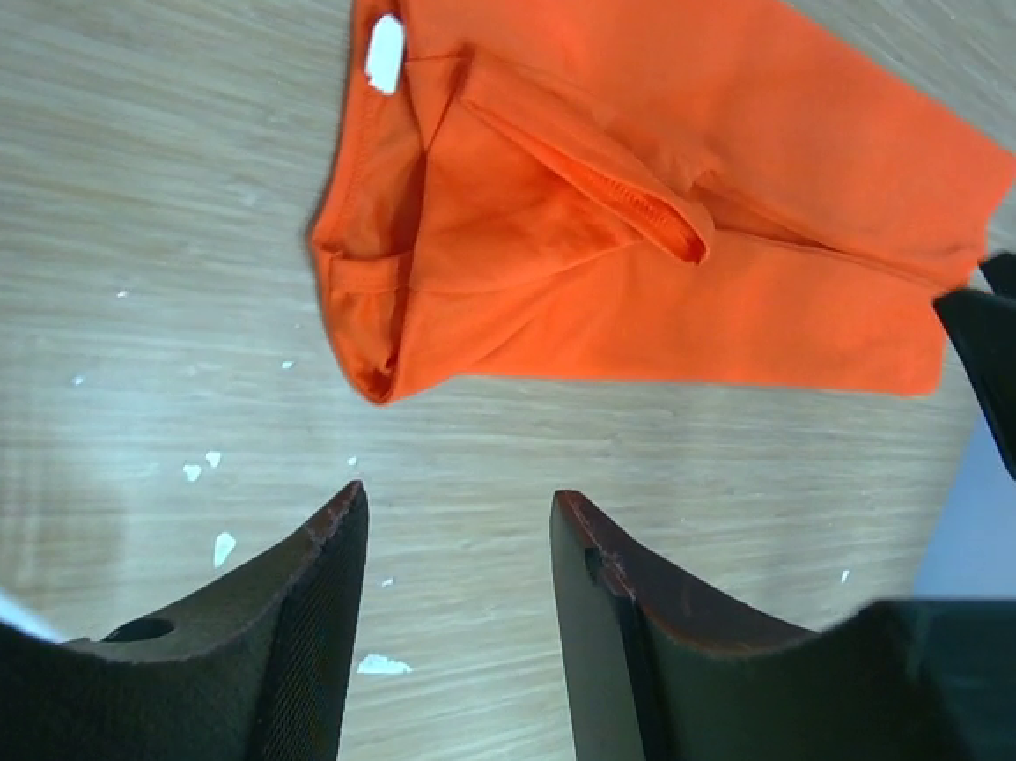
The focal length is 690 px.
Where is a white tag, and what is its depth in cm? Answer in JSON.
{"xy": [384, 46], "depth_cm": 27.7}
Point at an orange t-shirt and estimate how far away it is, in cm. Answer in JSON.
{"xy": [631, 178], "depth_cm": 31.6}
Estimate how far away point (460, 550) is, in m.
0.393
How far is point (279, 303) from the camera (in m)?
0.296
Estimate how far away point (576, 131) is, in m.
0.310
